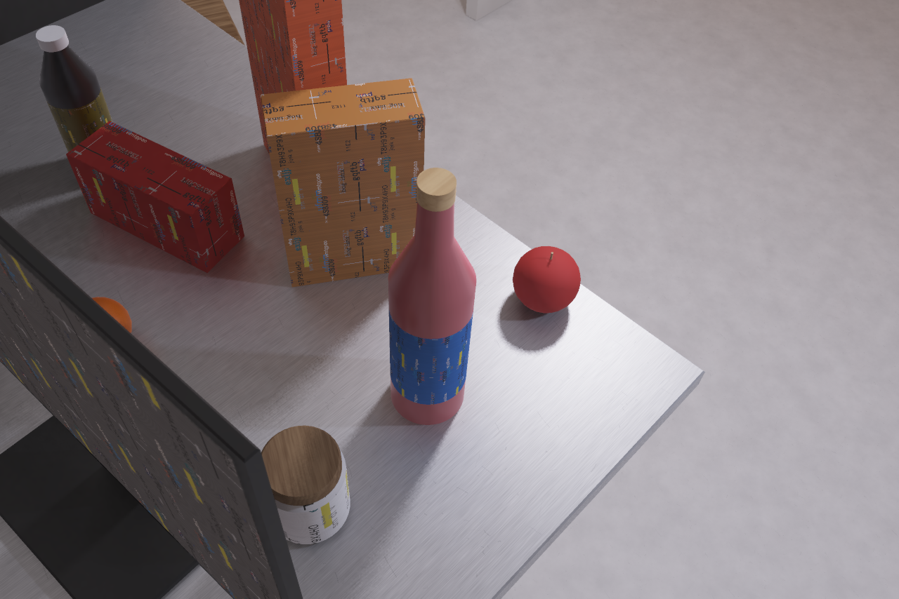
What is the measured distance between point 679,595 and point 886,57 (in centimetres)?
189.8

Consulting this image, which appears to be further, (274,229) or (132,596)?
(274,229)

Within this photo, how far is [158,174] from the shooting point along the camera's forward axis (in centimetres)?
90.5

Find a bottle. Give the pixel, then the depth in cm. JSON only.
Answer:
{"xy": [430, 308], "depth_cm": 68.8}

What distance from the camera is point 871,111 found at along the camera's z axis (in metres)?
2.382

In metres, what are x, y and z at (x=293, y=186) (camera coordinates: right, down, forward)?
(-0.153, -0.112, 0.818)

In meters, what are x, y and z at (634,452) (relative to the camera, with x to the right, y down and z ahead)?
(0.189, 0.156, 0.850)

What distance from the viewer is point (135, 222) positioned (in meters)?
0.948

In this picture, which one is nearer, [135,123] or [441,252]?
[441,252]

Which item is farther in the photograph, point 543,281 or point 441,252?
point 543,281

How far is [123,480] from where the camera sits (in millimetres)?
653

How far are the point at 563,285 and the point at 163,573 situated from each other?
18.73 inches

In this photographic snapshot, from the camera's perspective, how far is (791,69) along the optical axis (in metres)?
2.489

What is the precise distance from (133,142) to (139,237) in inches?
4.34

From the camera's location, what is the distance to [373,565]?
0.746 metres

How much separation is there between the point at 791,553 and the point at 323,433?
3.872 feet

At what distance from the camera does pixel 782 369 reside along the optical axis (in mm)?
1813

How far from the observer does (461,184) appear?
2.124m
